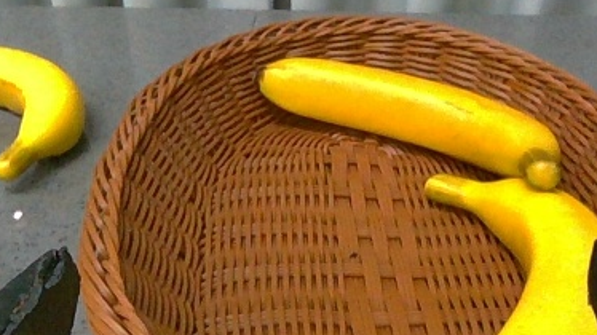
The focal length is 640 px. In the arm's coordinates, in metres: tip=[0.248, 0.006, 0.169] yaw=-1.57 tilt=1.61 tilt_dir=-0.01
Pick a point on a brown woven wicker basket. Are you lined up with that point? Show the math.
Brown woven wicker basket: at (296, 313)
Going straight down, the gripper lands: below the picture
Offset right in the picture ≈ 0.004 m
Offset up in the picture ≈ 0.133 m
Picture right, in the arm's axes = (cos(yaw), sin(yaw)) = (cos(-1.57), sin(-1.57)) = (0.001, -1.000)
Picture up, in the arm's axes = (-sin(yaw), cos(yaw)) = (1.000, 0.001)
Move = offset right × picture right + offset up × picture up = 0.004 × (0.001, -1.000) + 0.133 × (1.000, 0.001) = (0.133, -0.004) m
Target = tip + move = (0.248, 0.006) + (0.133, -0.004) = (0.381, 0.002) m
Length of the move = √(0.133² + (-0.004)²) = 0.133 m
Lined up (within 0.02 m)? 0.133 ≥ 0.02, so no
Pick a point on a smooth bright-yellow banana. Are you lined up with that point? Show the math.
Smooth bright-yellow banana: at (447, 118)
Going straight down, the gripper lands: below the picture
Offset right in the picture ≈ 0.096 m
Offset up in the picture ≈ 0.244 m
Picture right, in the arm's axes = (cos(yaw), sin(yaw)) = (cos(-1.57), sin(-1.57)) = (0.001, -1.000)
Picture up, in the arm's axes = (-sin(yaw), cos(yaw)) = (1.000, 0.001)
Move = offset right × picture right + offset up × picture up = 0.096 × (0.001, -1.000) + 0.244 × (1.000, 0.001) = (0.244, -0.096) m
Target = tip + move = (0.248, 0.006) + (0.244, -0.096) = (0.492, -0.090) m
Length of the move = √(0.244² + (-0.096)²) = 0.262 m
Lined up (within 0.02 m)? 0.262 ≥ 0.02, so no
